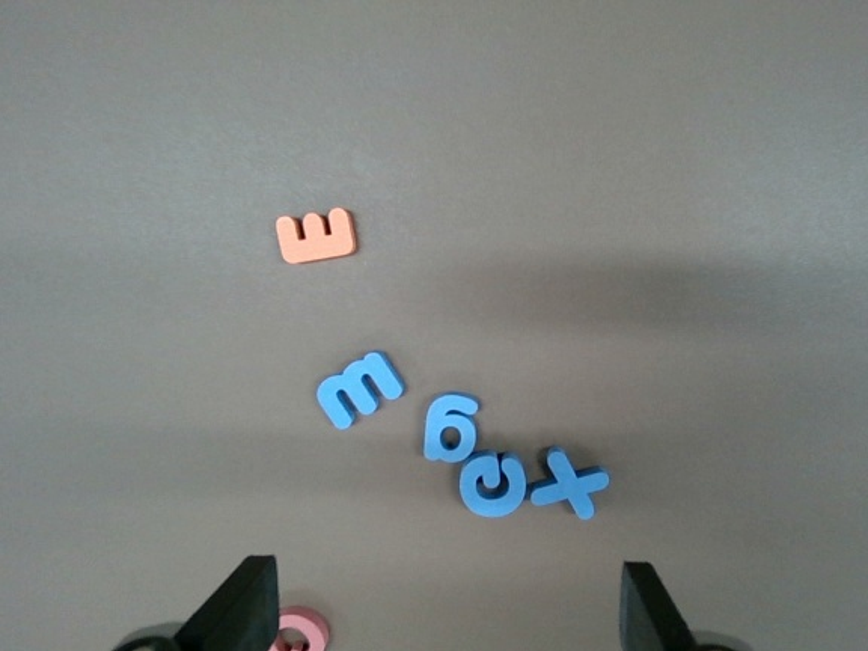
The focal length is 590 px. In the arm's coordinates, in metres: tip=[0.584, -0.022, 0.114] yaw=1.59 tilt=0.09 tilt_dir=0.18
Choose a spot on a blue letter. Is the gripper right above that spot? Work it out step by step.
Blue letter: at (347, 391)
Where the gripper would land: (461, 458)
Offset right in the image ≈ -0.051 m
Offset up in the image ≈ 0.034 m
Image right, in the arm's axes = (cos(yaw), sin(yaw)) = (cos(1.59), sin(1.59)) = (-0.019, 1.000)
Image up, in the arm's axes = (-sin(yaw), cos(yaw)) = (-1.000, -0.019)
Move = offset right × image right + offset up × image up = -0.051 × (-0.019, 1.000) + 0.034 × (-1.000, -0.019) = (-0.033, -0.052) m
Goal = tip + move = (0.584, -0.022) + (-0.033, -0.052) = (0.551, -0.074) m
Length of the move = √((-0.033)² + (-0.052)²) = 0.062 m
Lined up (within 0.02 m)? 0.062 ≥ 0.02, so no
